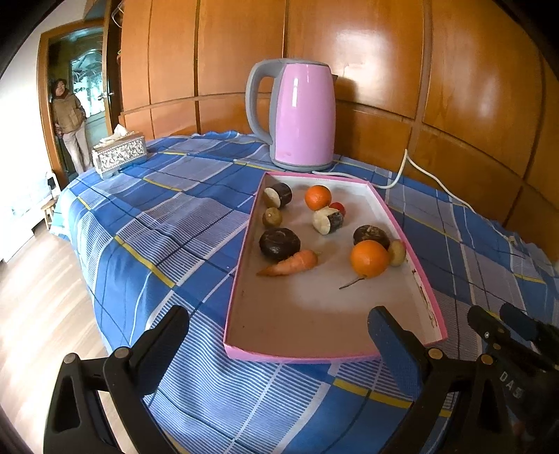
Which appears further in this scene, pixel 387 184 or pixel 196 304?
pixel 387 184

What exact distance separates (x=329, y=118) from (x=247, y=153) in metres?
0.24

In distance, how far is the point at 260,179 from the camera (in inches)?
16.07

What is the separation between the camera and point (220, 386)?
0.496 feet

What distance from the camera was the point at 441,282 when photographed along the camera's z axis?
0.23 m

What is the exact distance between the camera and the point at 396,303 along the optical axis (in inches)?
7.71

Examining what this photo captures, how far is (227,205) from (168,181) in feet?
0.64

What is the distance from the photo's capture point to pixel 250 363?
0.16 m

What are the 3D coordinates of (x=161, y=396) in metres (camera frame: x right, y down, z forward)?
(-0.116, 0.153, 0.150)

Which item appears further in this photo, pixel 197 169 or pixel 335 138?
pixel 335 138

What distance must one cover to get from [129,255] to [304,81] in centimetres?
41.8

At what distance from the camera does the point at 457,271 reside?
0.24 meters

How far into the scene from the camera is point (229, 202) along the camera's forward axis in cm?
34.0

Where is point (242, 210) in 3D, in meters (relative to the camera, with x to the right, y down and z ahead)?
(-0.054, -0.051, 0.324)

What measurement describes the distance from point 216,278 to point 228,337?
0.271ft

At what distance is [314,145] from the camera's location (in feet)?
1.33

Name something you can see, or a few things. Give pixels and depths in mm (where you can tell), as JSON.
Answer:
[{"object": "pink electric kettle", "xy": [297, 115], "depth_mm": 368}, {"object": "person", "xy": [70, 122]}, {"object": "tissue box", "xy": [119, 154], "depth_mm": 461}, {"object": "pink-rimmed white tray", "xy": [332, 308], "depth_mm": 194}, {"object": "carrot", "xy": [290, 264], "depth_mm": 218}]

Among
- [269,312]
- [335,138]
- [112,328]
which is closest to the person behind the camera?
[269,312]
